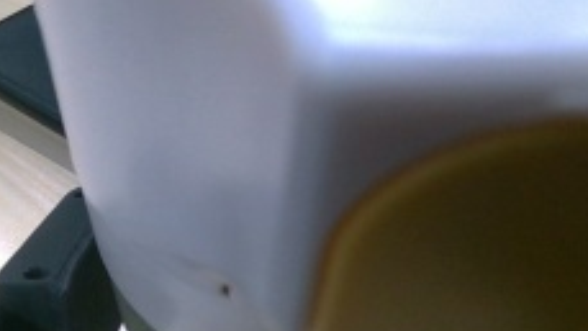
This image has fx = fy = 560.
The vector from the surface at (6, 296) to the surface at (39, 188) has a length of 10.5 cm.
From the surface at (6, 175) to the surface at (14, 201) it is 1.2 cm.
In this image, the depth of the surface at (6, 175) is roughly 16.6 cm.
